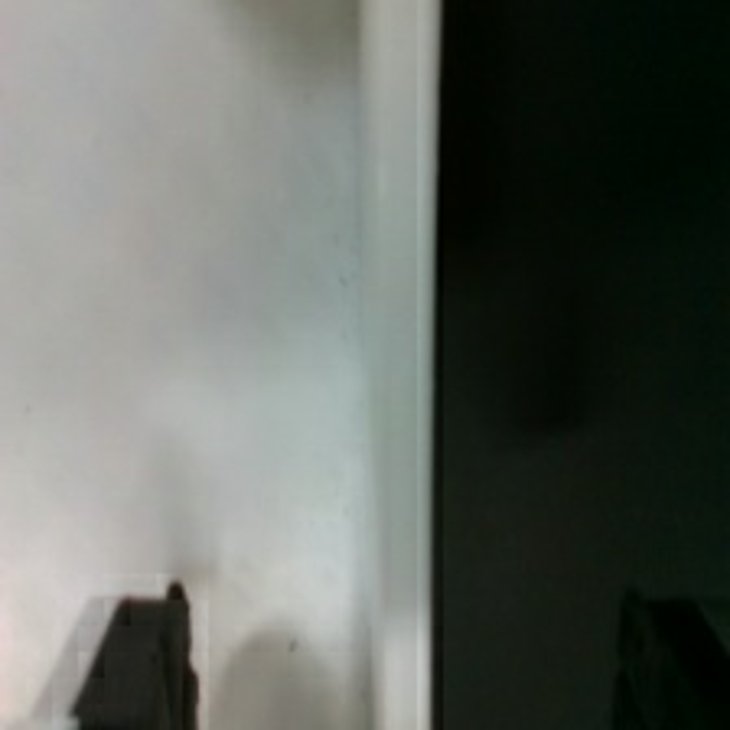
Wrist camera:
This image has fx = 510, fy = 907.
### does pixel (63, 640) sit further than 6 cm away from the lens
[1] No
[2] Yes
2

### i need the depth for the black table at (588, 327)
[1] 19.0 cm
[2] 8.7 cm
2

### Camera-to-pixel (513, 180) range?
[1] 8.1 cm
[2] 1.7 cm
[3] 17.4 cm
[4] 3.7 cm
1

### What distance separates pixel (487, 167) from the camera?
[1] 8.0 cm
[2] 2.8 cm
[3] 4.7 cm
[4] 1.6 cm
1

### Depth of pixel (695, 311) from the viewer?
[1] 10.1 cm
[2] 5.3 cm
1

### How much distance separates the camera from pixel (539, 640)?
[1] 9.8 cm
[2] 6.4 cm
1

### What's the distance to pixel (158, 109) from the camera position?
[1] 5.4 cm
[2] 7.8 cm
2

